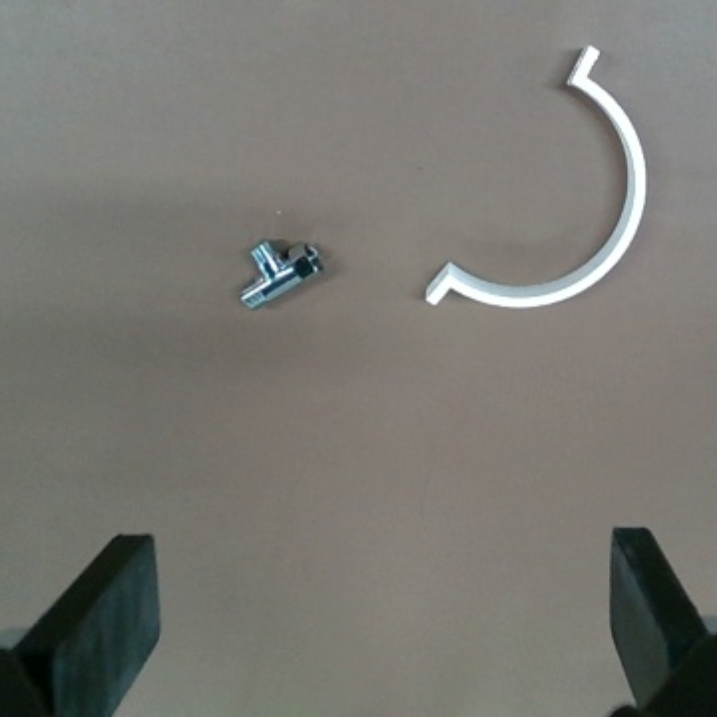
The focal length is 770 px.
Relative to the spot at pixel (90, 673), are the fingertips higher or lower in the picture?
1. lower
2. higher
2.
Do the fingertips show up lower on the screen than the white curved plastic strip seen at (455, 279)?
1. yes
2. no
1.
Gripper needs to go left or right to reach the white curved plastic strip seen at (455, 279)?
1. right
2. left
1.
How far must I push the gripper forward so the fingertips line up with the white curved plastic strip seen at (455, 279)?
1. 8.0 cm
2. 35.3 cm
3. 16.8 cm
2.
